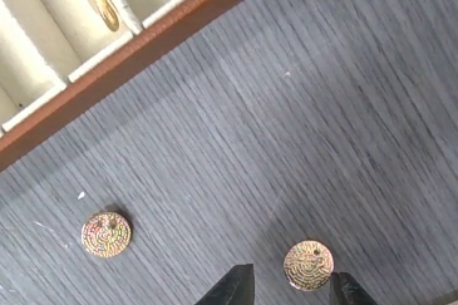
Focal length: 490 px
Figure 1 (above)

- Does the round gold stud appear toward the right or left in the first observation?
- Right
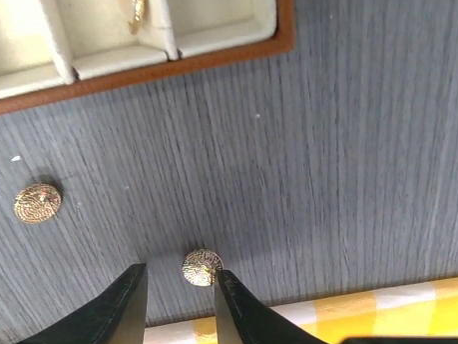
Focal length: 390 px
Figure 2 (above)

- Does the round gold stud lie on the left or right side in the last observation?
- Left
